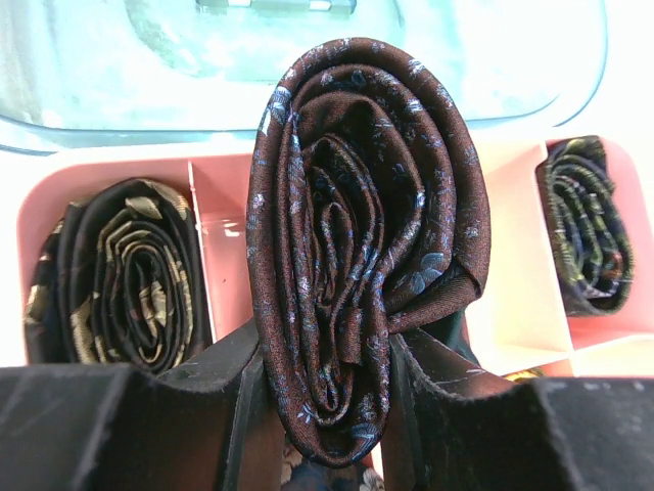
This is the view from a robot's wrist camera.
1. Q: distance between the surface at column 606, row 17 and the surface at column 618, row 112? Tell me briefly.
It comes to 11.6 cm.
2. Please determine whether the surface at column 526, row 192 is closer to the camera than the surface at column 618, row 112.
yes
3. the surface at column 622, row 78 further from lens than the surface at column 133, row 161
yes
